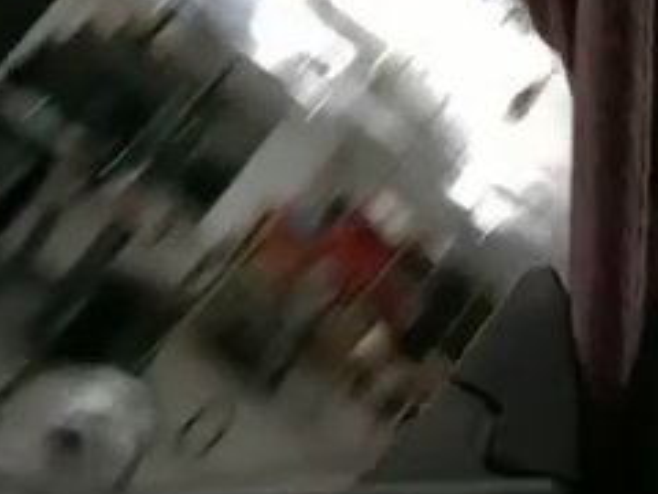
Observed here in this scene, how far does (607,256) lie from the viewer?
0.257 ft

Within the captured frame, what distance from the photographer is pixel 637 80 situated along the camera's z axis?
7.6 cm

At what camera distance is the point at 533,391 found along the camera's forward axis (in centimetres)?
7.3

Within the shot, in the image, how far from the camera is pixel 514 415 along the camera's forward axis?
0.228 ft

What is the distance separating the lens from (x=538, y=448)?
65 millimetres

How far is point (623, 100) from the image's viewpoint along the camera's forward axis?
76 mm

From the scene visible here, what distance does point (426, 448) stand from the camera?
2.61 inches

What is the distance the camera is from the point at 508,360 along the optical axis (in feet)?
0.26

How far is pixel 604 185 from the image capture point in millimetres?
78
